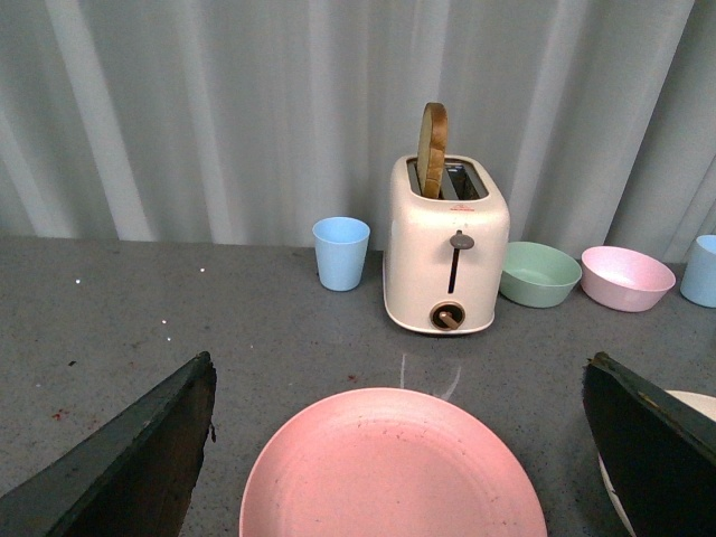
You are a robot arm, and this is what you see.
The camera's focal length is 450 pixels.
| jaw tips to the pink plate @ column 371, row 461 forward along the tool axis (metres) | 0.185 |
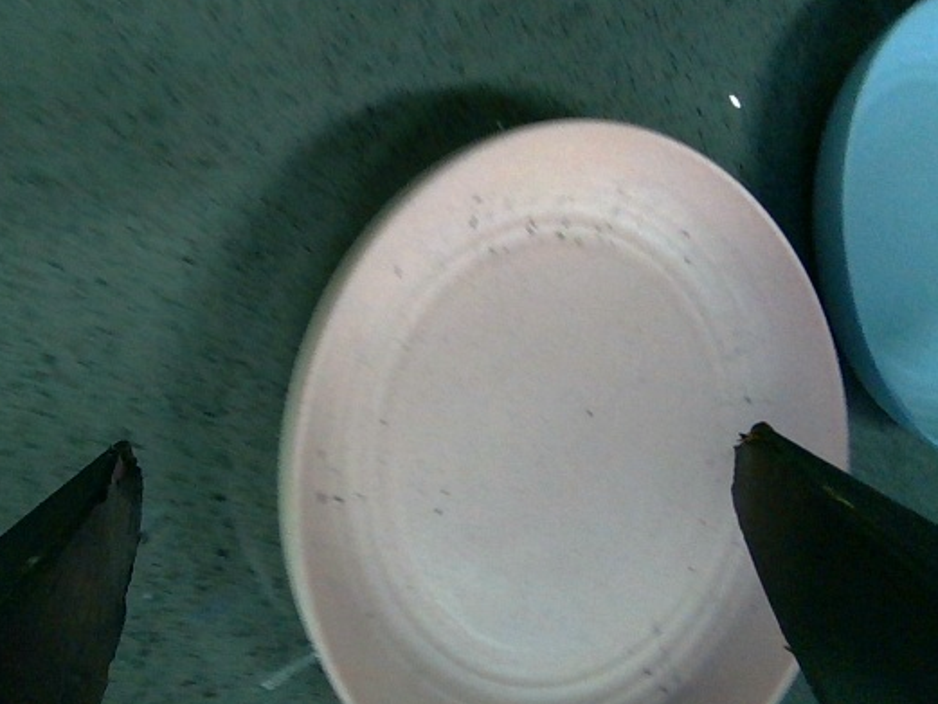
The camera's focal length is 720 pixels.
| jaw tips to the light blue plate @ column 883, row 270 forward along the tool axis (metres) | 0.211 |
